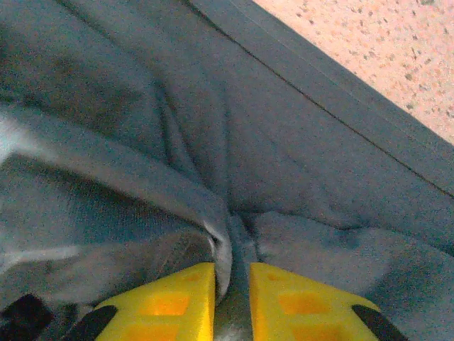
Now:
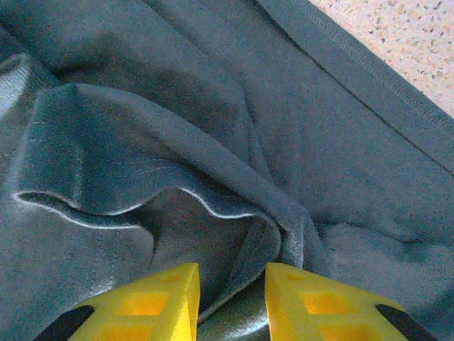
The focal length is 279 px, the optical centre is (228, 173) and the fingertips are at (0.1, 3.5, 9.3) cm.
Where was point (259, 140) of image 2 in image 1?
[179, 128]
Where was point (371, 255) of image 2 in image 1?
[303, 242]
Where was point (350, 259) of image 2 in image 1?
[280, 248]
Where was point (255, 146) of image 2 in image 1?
[174, 136]
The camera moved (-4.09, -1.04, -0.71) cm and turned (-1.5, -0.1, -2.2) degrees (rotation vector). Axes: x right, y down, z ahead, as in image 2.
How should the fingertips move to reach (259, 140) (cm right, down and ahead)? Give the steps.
Same point in image 1: (179, 128)
Lens distortion: small
Corrected for the turn = (179, 128) rotated by (1.5, 0.1, 2.2) degrees = (181, 119)
Shift in x = 181 - 259 = -78 px
Pixels from centre = 181 - 228 = -47 px
Depth = (focal length * move right - pixels from centre * move ahead) / shift = (279 * (-4.09) - (-47) * (-0.71)) / (-78) = (-1141.11 - 33.37) / (-78) = -1174.48 / (-78) = 15.1 cm
Right of the camera = (x - centre x) * depth / focal length = (259 - 228) * 15.1 / 279 = 1.7 cm
Down from the camera = (y - centre y) * depth / focal length = (140 - 173) * 15.1 / 279 = -1.8 cm
Offset = (right, down, depth) - fingertips = (1.7, -1.8, 15.1) - (0.1, 3.5, 9.3) = (1.6, -5.3, 5.8) cm
If I closed now, would that point be between the fingertips? no
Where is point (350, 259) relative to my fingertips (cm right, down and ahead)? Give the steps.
Same point in image 1: (280, 248)
Lens distortion: small
Corrected for the turn = (280, 248) rotated by (1.5, 0.1, 2.2) degrees = (277, 242)
Shift in x = 277 - 350 = -73 px
Pixels from centre = 277 - 228 = 49 px
Depth = (focal length * move right - pixels from centre * move ahead) / shift = (279 * (-4.09) - 49 * (-0.71)) / (-73) = (-1141.11 - (-34.79)) / (-73) = -1106.32 / (-73) = 15.2 cm
Right of the camera = (x - centre x) * depth / focal length = (350 - 228) * 15.2 / 279 = 6.6 cm
Down from the camera = (y - centre y) * depth / focal length = (259 - 173) * 15.2 / 279 = 4.7 cm
Offset = (right, down, depth) - fingertips = (6.6, 4.7, 15.2) - (0.1, 3.5, 9.3) = (6.5, 1.2, 5.9) cm
If I closed now, would that point be between the fingertips? no
